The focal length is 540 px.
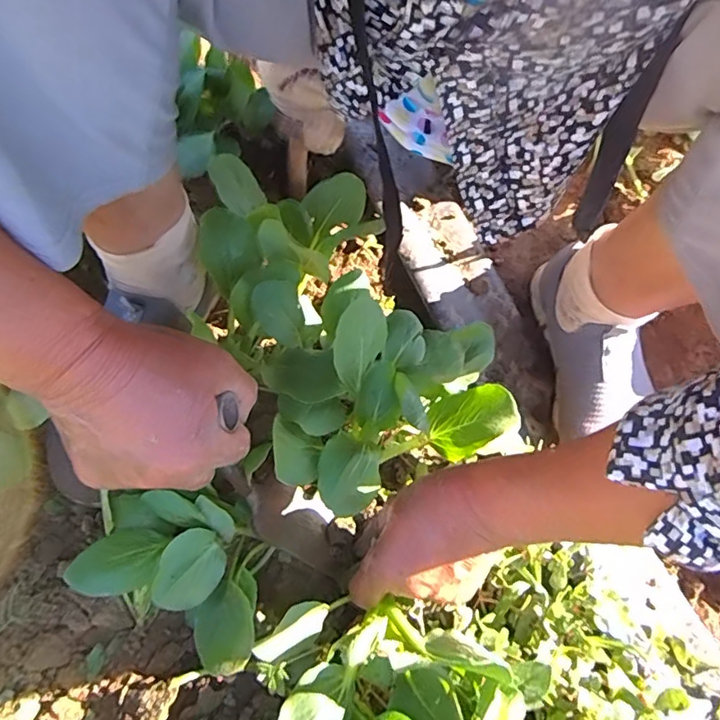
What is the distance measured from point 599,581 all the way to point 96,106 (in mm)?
450

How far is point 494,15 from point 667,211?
176 millimetres

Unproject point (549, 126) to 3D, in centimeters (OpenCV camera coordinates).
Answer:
(10.8, -13.4, 31.0)

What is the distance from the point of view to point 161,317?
0.420 metres

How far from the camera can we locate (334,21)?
0.291m

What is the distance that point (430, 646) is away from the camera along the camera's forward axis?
1.136 ft

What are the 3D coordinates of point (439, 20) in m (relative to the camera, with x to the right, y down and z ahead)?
(0.034, -0.145, 0.231)

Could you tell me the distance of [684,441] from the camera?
9.33 inches

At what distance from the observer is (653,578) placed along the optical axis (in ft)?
1.476

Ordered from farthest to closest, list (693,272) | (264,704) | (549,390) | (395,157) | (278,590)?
(395,157)
(549,390)
(278,590)
(264,704)
(693,272)

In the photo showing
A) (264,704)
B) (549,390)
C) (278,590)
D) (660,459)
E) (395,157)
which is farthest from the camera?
(395,157)

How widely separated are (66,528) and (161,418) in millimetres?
205

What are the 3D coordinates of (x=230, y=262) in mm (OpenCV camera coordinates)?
(-103, -78, 429)

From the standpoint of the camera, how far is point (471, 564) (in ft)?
1.176

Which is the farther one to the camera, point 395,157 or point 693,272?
point 395,157

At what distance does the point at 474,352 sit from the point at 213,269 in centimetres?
23.2

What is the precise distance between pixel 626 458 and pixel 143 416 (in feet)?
0.784

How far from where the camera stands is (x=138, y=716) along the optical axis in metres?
0.339

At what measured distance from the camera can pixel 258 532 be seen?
0.389m

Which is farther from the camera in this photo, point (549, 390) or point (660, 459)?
point (549, 390)

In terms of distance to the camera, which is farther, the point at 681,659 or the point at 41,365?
the point at 681,659

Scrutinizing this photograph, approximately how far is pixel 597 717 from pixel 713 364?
1.108ft

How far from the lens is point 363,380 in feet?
1.340
